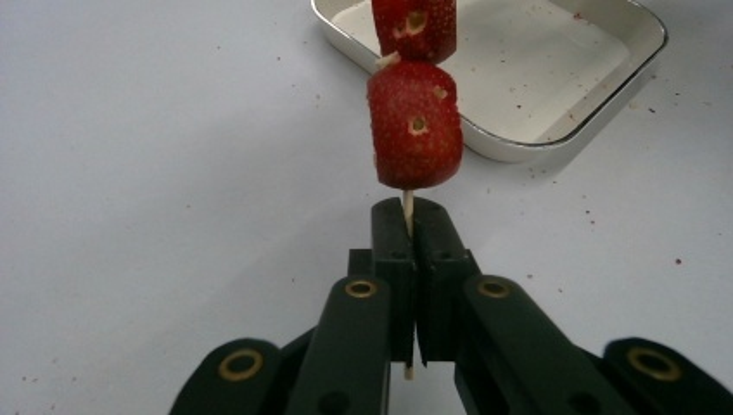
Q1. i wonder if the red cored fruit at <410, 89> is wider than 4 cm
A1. no

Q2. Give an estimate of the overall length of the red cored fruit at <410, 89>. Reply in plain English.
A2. Maybe 2.8 cm.

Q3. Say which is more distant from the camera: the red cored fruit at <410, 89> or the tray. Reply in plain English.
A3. The tray, it's more distant.

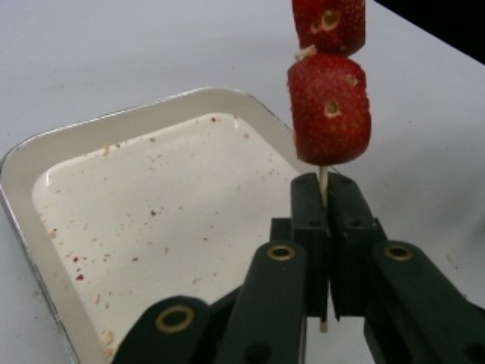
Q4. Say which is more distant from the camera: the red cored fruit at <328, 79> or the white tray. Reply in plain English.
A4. The white tray, it's more distant.

